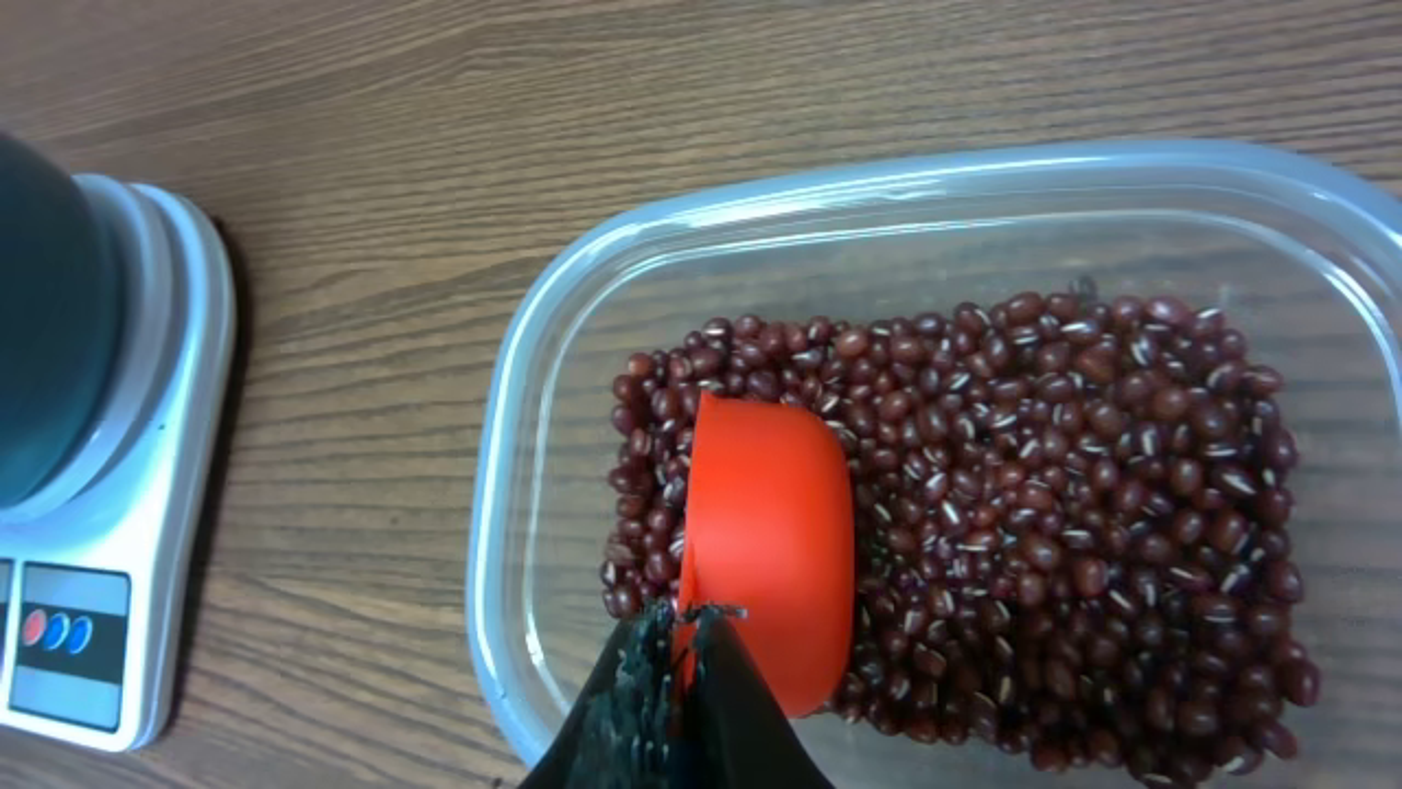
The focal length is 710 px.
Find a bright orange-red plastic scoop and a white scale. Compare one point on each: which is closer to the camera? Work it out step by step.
Bright orange-red plastic scoop: pixel (772, 544), depth ≈ 12.5 cm
White scale: pixel (99, 533), depth ≈ 26.2 cm
Compare the depths: 12.5 < 26.2
Closer: bright orange-red plastic scoop
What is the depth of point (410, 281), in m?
0.264
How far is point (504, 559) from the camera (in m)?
0.140
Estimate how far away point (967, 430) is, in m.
0.153
